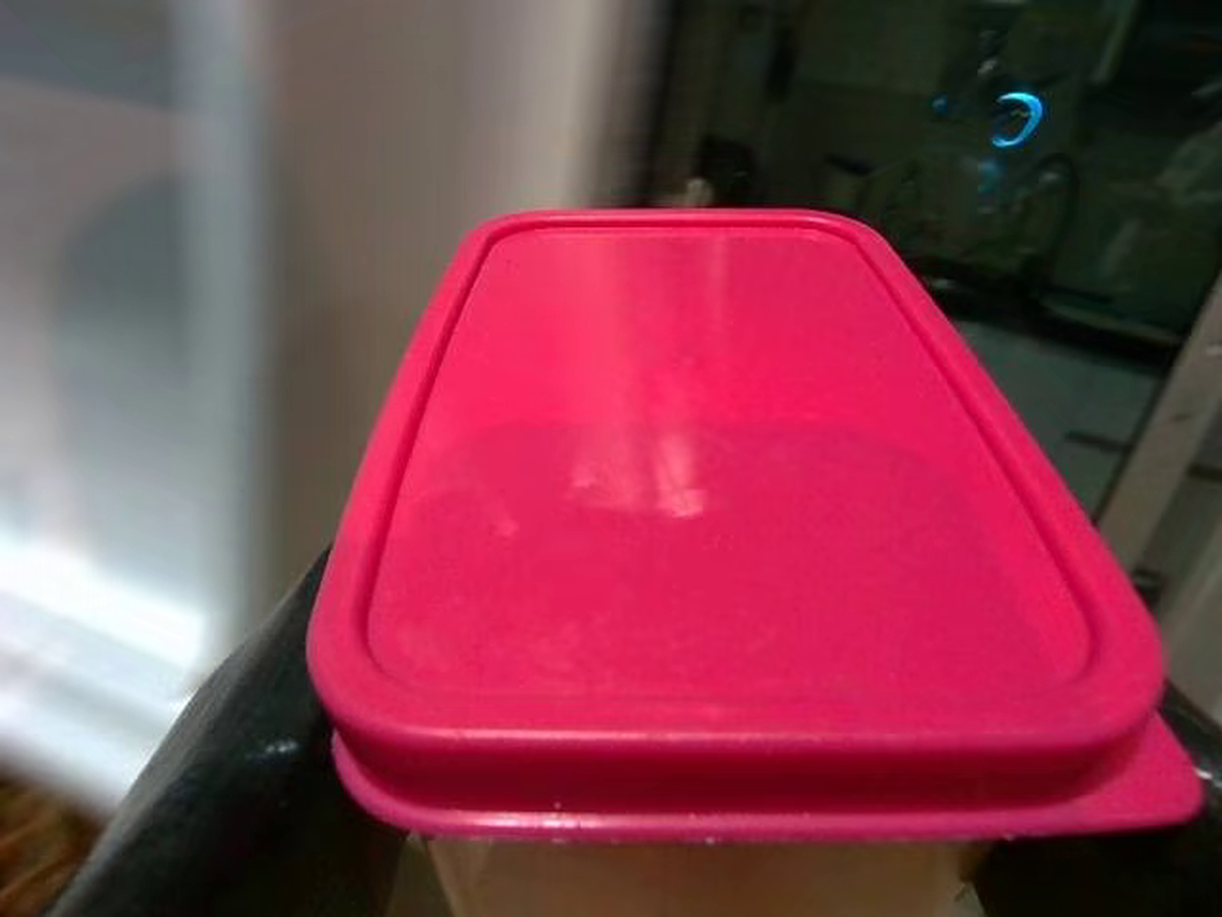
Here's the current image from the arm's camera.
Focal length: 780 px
The width of the box near x=737, y=516 is 0.060m.
Relative to the camera, the box near x=737, y=516 sits at a depth of 0.063m.
